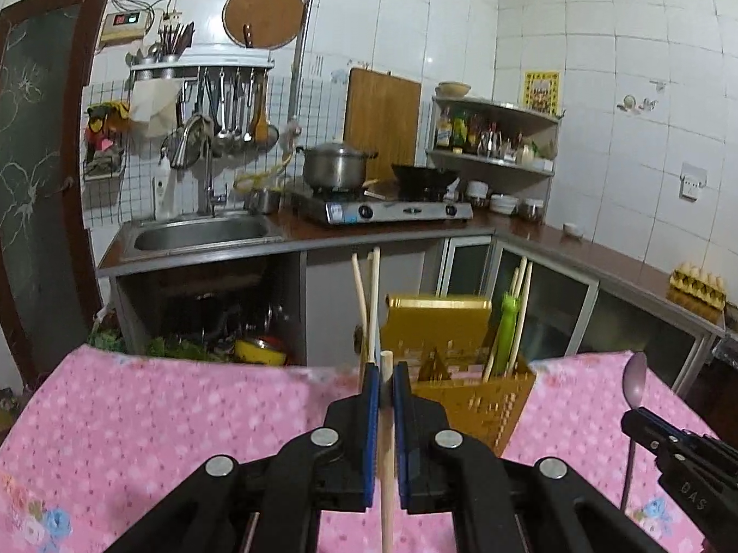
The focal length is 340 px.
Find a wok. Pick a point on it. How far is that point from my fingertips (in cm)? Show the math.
Where the fingertips would meet: at (384, 378), depth ≈ 13.1 cm
Wok: at (424, 176), depth ≈ 136.0 cm
Ahead = object depth − fingertip depth = 136.0 − 13.1 = 122.9 cm
Right of the fingertips ≈ 16.5 cm
Down from the fingertips ≈ -51.9 cm
Distance = √(ahead² + right² + down²) = √(122.9² + 16.5² + (-51.9)²) = 134.4 cm
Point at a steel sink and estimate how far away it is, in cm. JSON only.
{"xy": [201, 235], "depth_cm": 102.8}
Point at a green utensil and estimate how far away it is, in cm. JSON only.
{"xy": [507, 325], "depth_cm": 31.4}
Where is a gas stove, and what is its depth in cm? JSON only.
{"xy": [391, 208], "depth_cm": 119.4}
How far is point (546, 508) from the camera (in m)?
0.055
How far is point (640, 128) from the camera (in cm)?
119.8
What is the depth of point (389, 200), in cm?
123.5
